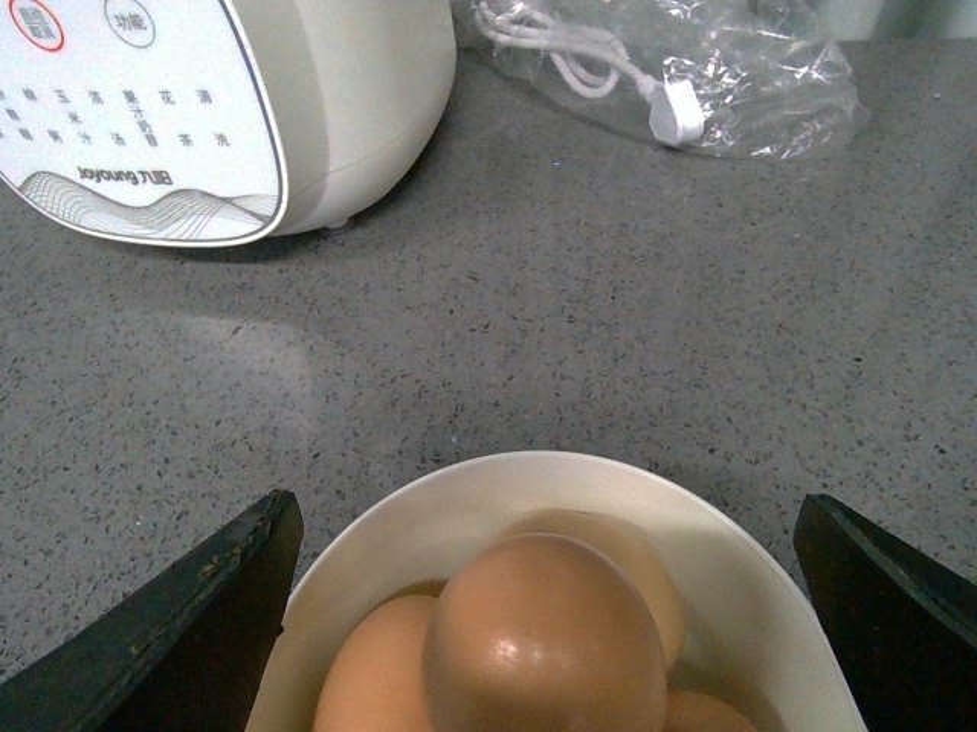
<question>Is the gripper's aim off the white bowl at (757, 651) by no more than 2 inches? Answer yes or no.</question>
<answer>No.</answer>
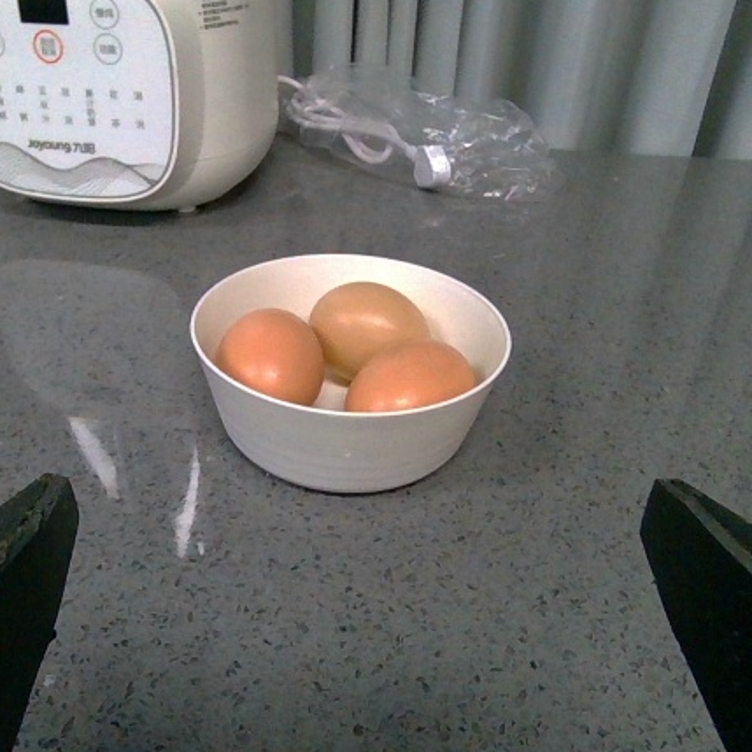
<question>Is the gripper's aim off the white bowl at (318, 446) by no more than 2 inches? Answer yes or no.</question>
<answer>No.</answer>
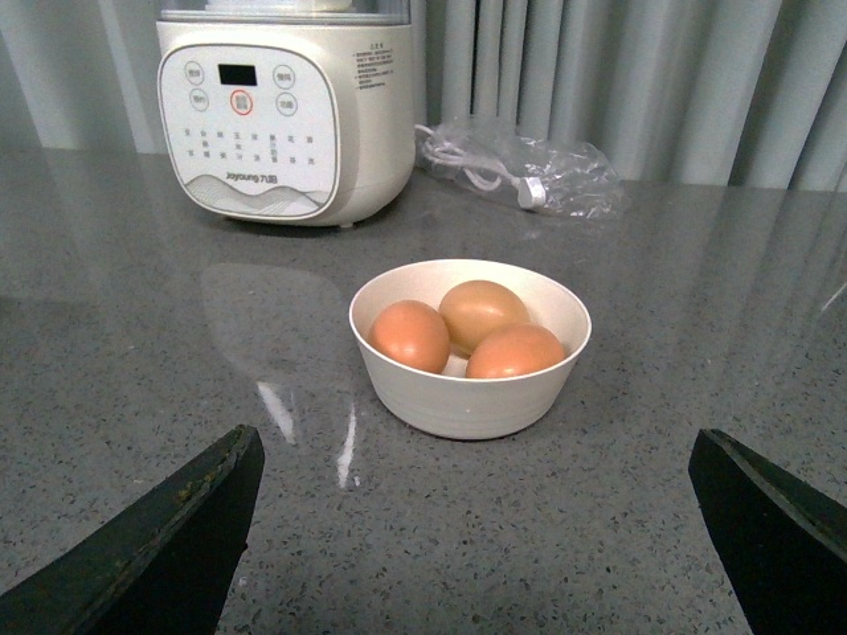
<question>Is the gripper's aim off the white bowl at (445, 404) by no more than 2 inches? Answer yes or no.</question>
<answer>No.</answer>
